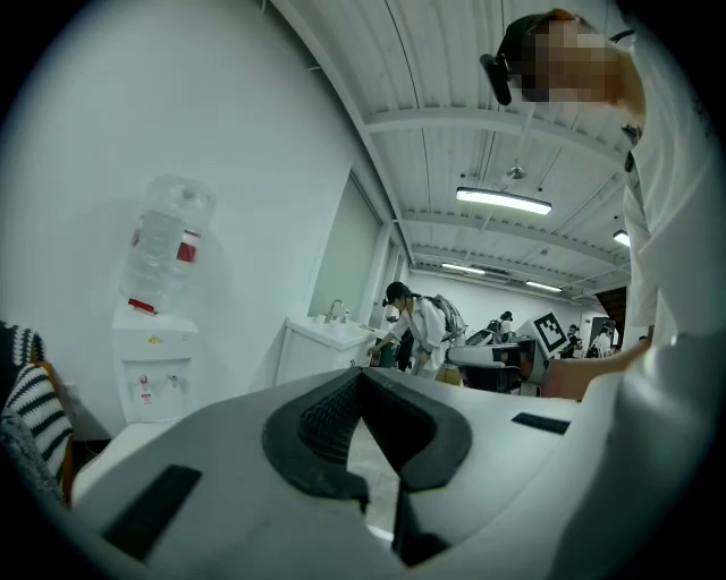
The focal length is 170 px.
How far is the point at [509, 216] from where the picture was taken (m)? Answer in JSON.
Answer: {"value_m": 2.05}
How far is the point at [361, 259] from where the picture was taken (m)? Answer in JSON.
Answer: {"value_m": 2.57}
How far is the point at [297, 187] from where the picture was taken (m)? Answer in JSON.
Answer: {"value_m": 1.10}
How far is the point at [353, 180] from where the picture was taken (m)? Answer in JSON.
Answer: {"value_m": 1.97}
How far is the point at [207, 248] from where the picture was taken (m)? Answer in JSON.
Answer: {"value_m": 0.67}
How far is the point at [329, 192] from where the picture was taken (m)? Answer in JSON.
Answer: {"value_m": 1.41}
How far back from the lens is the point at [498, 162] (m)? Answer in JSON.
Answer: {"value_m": 1.33}
